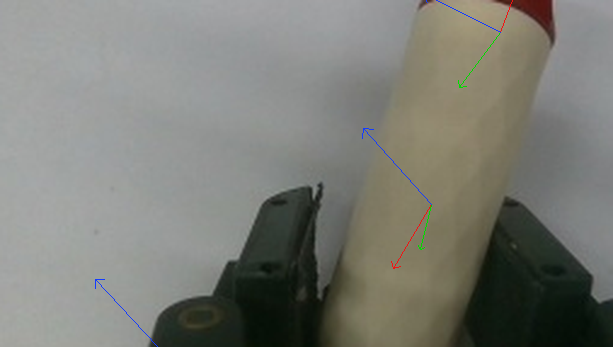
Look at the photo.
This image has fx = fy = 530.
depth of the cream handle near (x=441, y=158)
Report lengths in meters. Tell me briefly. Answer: The cream handle near (x=441, y=158) sits 0.077 m from the camera.
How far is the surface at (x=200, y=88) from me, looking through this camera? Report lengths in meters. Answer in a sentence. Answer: The surface at (x=200, y=88) lies at roughly 0.140 m from the camera.
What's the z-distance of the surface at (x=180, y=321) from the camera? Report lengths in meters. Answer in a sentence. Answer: Looking through the camera, the surface at (x=180, y=321) is about 0.069 m away.
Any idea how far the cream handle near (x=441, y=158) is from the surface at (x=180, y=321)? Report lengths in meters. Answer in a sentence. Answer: Taking depth into account, the cream handle near (x=441, y=158) and the surface at (x=180, y=321) are 0.043 m apart.
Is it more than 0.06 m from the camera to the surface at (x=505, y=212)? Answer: yes
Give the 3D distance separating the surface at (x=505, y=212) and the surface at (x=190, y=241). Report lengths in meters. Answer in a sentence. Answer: The surface at (x=505, y=212) and the surface at (x=190, y=241) are 0.071 m apart.
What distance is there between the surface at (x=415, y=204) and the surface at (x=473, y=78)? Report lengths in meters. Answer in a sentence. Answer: Measured in 3D, the distance from the surface at (x=415, y=204) to the surface at (x=473, y=78) is 0.020 m.
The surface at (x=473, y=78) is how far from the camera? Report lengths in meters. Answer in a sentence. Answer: The surface at (x=473, y=78) lies at roughly 0.076 m from the camera.
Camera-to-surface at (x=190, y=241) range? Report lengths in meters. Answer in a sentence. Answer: The camera is separated from the surface at (x=190, y=241) by 0.123 m.
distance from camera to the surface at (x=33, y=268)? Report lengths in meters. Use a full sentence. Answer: The distance between the camera and the surface at (x=33, y=268) comes out to 0.123 m.
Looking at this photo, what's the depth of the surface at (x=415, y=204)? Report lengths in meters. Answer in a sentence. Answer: Looking through the camera, the surface at (x=415, y=204) is about 0.077 m away.
